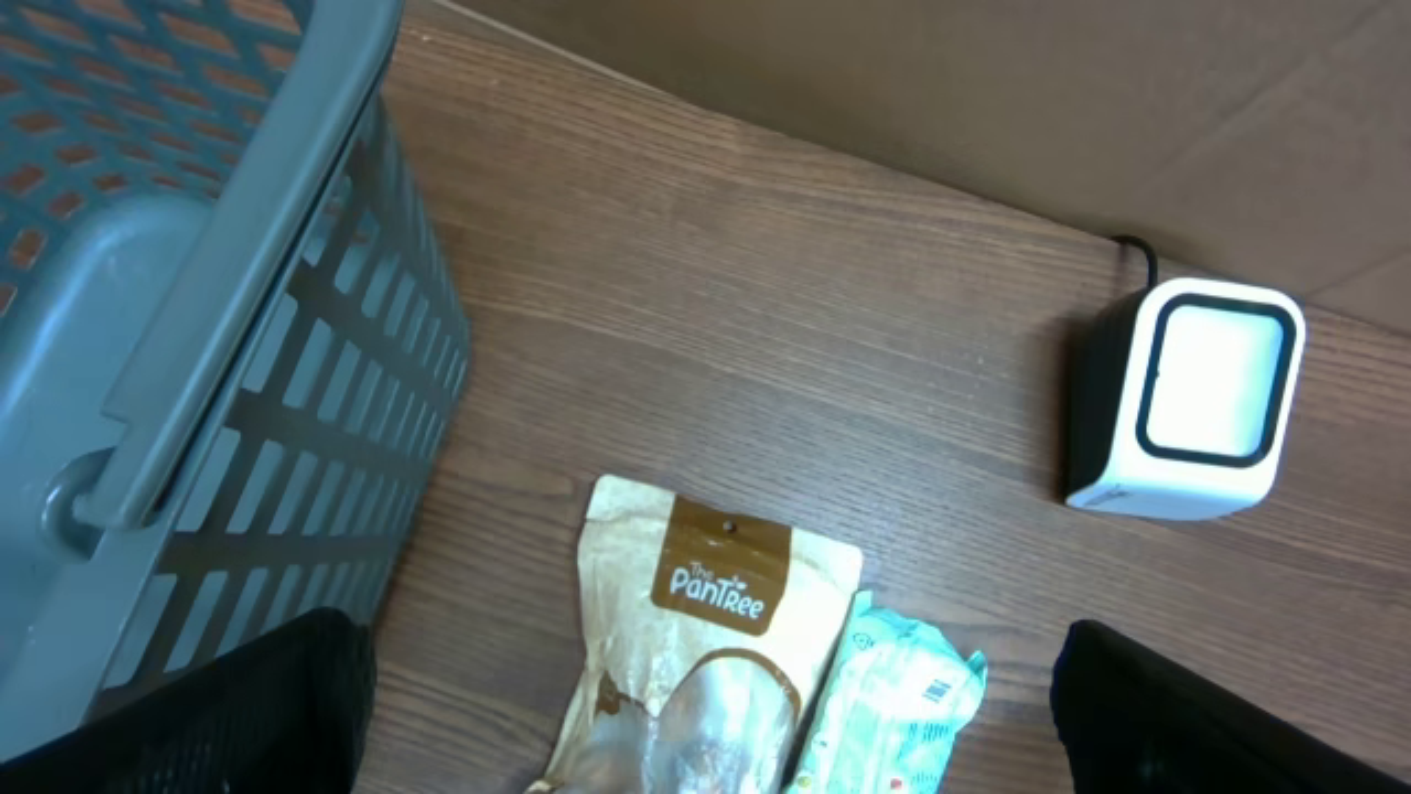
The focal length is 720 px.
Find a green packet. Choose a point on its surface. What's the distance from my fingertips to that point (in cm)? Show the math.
Where the fingertips would meet: pixel (700, 652), depth ~ 9.5 cm
Green packet: pixel (905, 691), depth ~ 37.4 cm
Forward = object depth - fingertip depth = 37.4 - 9.5 = 27.9 cm
Right of the fingertips ~ 10.4 cm
Down from the fingertips ~ 11.9 cm
Total distance = sqrt(forward**2 + right**2 + down**2) = sqrt(27.9**2 + 10.4**2 + 11.9**2) = 32.1 cm
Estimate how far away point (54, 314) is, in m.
0.392
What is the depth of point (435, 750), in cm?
37.4
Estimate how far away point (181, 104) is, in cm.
31.4
